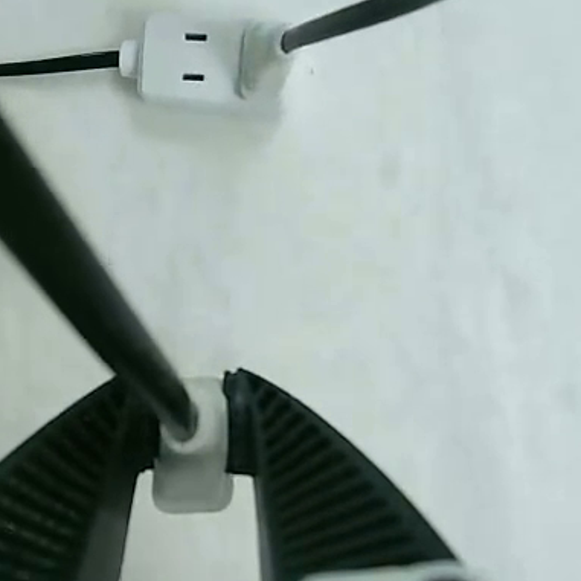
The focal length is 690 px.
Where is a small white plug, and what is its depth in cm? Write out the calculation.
Position in the image: (192, 470)
Opposite edges: (159, 444), (227, 444)
Span in pixels = 227 − 159 = 68 px
Real span ≈ 1.2 cm
Distance from the camera = focal length × real span ÷ span in pixels = 690 × 1.2 ÷ 68 = 12.2 cm
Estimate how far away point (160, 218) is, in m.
0.243
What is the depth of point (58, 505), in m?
0.093
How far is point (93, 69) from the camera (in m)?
0.234
